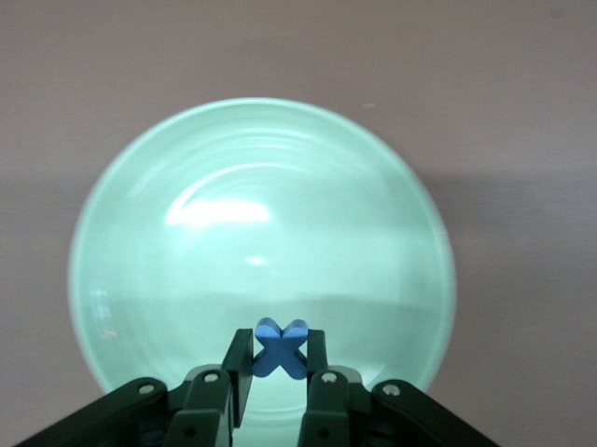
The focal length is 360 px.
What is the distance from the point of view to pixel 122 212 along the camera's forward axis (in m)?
0.20

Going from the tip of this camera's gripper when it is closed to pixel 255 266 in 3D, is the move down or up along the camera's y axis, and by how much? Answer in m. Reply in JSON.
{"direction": "up", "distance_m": 0.040}

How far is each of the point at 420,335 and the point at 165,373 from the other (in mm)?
148

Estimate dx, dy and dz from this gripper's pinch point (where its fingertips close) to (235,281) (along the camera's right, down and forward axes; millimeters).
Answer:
(-28, -31, 46)

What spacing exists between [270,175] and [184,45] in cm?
9.1

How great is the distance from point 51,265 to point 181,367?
0.10 metres

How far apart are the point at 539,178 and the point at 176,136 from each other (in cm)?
20.0

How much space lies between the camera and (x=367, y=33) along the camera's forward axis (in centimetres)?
20.0

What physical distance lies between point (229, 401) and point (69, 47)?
0.723 feet

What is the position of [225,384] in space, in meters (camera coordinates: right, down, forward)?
(-0.024, 0.050, 0.114)

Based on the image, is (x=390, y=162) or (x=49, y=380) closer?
(x=390, y=162)

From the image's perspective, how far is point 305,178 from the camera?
0.659ft

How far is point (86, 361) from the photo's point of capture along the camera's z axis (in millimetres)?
224

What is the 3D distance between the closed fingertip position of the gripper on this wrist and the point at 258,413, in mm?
69

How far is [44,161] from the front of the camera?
216 millimetres

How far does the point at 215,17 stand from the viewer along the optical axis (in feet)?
0.67

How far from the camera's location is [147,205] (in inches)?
7.98

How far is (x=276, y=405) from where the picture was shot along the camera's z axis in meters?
0.21

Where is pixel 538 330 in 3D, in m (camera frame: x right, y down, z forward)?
(0.136, 0.059, 0.206)

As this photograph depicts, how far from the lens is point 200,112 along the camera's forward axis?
182 millimetres

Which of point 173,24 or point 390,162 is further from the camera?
point 173,24

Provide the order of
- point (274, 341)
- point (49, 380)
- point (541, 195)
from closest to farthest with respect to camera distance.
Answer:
1. point (274, 341)
2. point (541, 195)
3. point (49, 380)

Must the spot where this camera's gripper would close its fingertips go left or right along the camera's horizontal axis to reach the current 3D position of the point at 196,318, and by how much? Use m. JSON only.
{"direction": "left", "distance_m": 0.052}

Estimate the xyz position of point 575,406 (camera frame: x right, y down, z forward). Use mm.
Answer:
(158, 104, 208)

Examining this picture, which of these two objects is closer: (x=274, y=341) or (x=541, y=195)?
(x=274, y=341)

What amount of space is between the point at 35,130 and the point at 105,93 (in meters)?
0.05

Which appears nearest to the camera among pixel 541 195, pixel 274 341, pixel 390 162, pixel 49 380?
pixel 274 341
